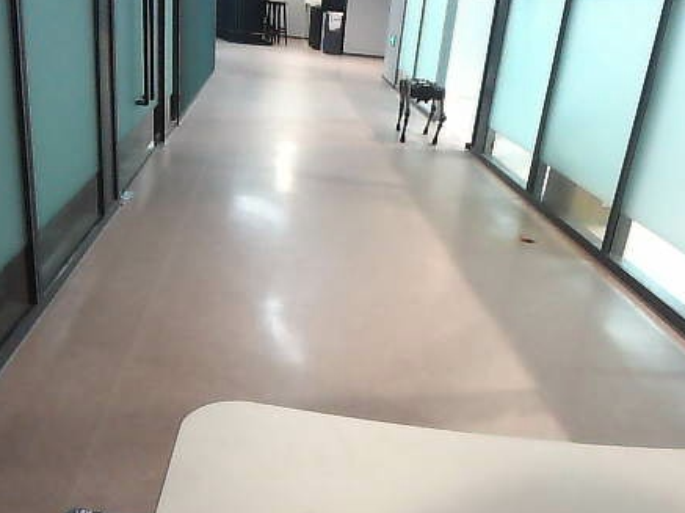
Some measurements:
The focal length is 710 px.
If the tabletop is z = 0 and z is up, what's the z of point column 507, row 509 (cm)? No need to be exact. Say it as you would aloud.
zero centimetres
